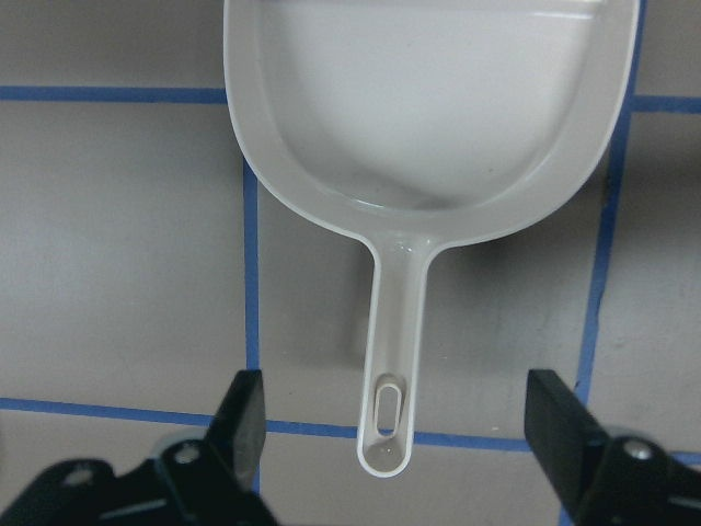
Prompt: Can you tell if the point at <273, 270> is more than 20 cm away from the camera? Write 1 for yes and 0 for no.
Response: 1

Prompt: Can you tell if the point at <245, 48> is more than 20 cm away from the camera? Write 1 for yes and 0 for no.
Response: 1

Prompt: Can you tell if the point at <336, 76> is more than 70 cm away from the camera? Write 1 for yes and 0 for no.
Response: 0

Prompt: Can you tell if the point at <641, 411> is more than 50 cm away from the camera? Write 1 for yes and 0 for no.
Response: 0

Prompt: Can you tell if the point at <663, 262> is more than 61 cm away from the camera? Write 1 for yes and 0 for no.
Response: 0

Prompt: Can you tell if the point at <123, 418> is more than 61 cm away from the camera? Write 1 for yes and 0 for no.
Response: 0

